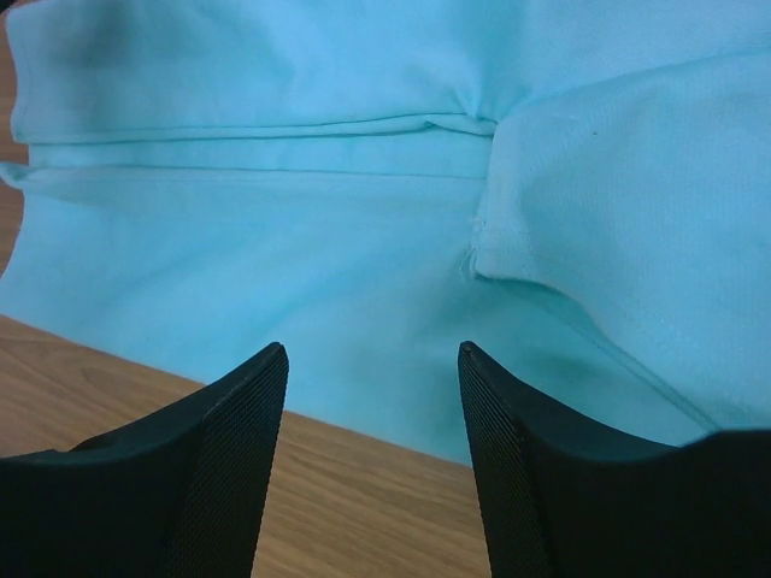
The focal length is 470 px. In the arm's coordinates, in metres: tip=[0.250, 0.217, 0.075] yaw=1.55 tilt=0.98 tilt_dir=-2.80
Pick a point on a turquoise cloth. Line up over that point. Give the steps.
Turquoise cloth: pixel (363, 183)
Where the gripper would land: (438, 339)
Error right in the image ≈ -0.035 m
Error up in the image ≈ 0.070 m
Image right, in the arm's axes = (cos(yaw), sin(yaw)) = (cos(1.55), sin(1.55)) = (0.021, 1.000)
Image up, in the arm's axes = (-sin(yaw), cos(yaw)) = (-1.000, 0.021)
Move = error right * image right + error up * image up = -0.035 * (0.021, 1.000) + 0.070 * (-1.000, 0.021) = (-0.071, -0.034) m
New position = tip + move = (0.250, 0.217) + (-0.071, -0.034) = (0.179, 0.183) m
Distance to move = sqrt((-0.071)^2 + (-0.034)^2) = 0.079 m
Lined up to begin with (within 0.02 m)? 0.079 >= 0.02, so no
